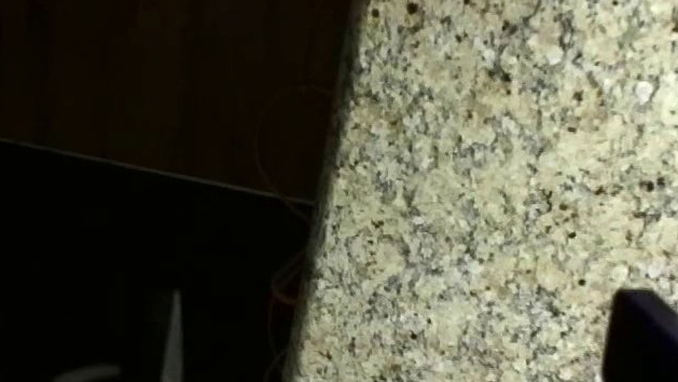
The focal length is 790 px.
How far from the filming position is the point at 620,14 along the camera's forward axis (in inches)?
18.94

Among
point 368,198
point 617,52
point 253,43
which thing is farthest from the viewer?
point 253,43

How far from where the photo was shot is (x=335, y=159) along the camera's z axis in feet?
1.729

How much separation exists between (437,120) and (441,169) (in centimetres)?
3.2

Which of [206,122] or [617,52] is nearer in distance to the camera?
[617,52]

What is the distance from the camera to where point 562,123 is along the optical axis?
50.2cm

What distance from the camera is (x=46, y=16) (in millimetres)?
1423

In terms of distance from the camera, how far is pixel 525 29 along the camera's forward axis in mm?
489

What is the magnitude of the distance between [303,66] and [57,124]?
494mm

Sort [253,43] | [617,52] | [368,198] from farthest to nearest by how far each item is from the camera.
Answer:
[253,43]
[368,198]
[617,52]

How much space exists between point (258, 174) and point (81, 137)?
35.3 cm

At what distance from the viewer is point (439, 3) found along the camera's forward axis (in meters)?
0.490

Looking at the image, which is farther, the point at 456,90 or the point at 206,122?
the point at 206,122

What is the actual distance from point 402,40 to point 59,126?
1.141 m

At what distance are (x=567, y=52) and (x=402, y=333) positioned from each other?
0.212m

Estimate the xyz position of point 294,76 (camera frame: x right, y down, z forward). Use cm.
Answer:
(-8.0, -20.0, 140.0)

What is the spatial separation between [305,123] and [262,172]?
124 mm

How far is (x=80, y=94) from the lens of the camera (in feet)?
4.785

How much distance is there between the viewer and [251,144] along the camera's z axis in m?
1.445

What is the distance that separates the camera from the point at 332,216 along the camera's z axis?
53.7 cm

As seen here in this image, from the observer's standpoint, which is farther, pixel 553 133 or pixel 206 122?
pixel 206 122

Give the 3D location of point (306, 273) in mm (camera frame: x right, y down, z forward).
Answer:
(-24, 59, 560)

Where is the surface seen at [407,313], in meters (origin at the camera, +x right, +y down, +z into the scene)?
(0.047, 0.085, 0.551)
